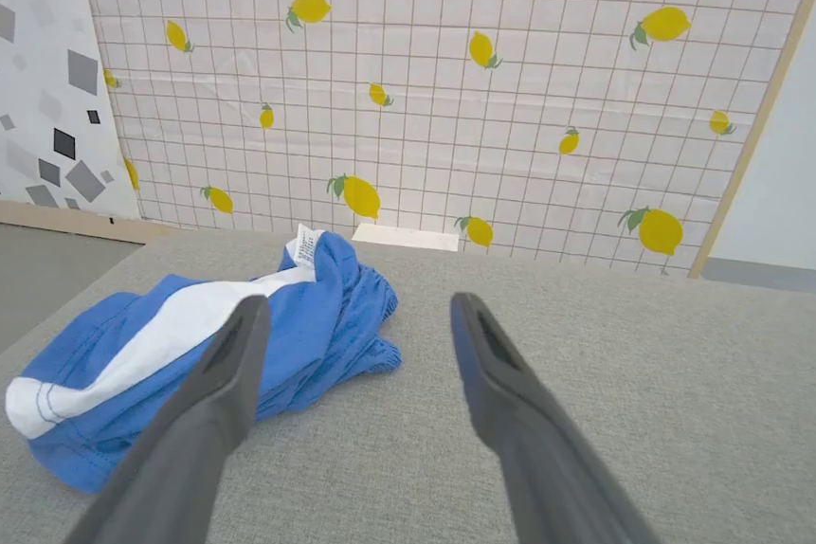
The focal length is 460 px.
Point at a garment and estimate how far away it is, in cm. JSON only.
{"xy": [89, 393], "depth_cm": 21.9}
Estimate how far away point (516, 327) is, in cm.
34.9
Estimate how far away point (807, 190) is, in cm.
90.7
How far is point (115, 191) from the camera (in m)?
1.143
